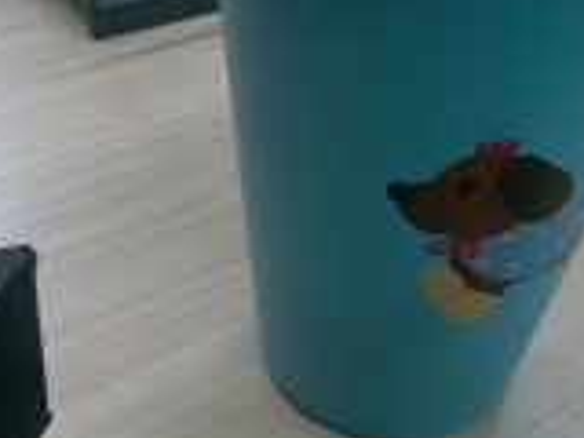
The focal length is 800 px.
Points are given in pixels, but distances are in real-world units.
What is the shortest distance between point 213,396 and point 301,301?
0.041 m

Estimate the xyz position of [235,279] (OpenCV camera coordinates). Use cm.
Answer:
(-1.5, 1.6, 20.4)

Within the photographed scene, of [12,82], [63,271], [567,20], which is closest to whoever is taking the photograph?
[567,20]

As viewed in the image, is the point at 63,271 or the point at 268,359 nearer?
the point at 268,359

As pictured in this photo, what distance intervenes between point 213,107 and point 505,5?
0.180 meters

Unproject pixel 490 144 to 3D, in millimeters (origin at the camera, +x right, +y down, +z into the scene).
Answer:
(28, -10, 112)

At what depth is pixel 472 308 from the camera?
5.36 inches

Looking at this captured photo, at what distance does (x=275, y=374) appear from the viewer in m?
0.174

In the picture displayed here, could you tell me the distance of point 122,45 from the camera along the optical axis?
11.85 inches

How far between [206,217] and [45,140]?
0.064m

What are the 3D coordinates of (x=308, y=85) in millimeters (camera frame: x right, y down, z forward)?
(2, -19, 114)

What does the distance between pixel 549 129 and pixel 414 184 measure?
0.80 inches

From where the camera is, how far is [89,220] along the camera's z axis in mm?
219

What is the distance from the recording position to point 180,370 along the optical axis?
0.590 ft

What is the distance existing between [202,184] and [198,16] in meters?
0.116

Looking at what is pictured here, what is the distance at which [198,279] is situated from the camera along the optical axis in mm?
204

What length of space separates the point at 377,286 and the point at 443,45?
0.047 meters

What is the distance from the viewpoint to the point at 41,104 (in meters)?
0.266

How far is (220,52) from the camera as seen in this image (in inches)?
11.83

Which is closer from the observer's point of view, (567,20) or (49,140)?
(567,20)

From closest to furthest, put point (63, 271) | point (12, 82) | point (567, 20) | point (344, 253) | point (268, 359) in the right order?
point (567, 20) < point (344, 253) < point (268, 359) < point (63, 271) < point (12, 82)

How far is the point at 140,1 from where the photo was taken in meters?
0.306

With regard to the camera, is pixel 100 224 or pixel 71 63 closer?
pixel 100 224
